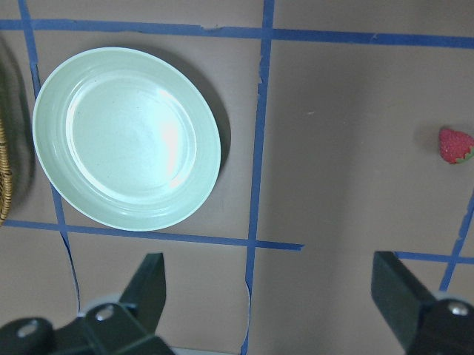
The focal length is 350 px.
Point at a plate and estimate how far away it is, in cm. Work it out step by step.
Pixel: (127, 143)
Opposite edges: (56, 68), (196, 209)
Apparent size = sqrt((196 - 56)^2 + (209 - 68)^2) = 199 px
Actual size ≈ 19.6 cm
Depth = focal length * actual size / apparent size = 350 * 19.6 / 199 = 34.5 cm
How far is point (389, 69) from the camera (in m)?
0.33
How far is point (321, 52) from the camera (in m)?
0.33
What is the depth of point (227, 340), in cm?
49.0
